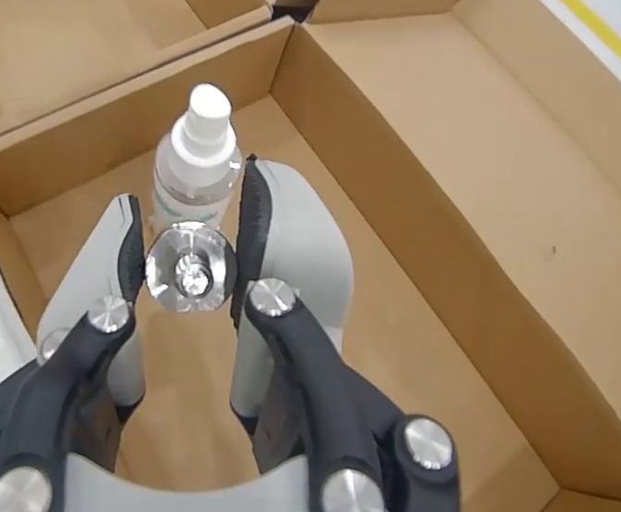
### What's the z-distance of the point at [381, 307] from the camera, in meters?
About 0.295 metres from the camera.

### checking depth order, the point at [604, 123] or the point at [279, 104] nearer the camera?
The point at [279, 104] is in front.

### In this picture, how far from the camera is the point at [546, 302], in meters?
About 0.254 metres from the camera.

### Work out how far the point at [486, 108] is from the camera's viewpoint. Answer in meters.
Roughly 0.326 metres from the viewpoint.

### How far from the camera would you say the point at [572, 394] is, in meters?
Depth: 0.257 metres.

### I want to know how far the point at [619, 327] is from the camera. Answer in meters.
Around 0.280 metres.

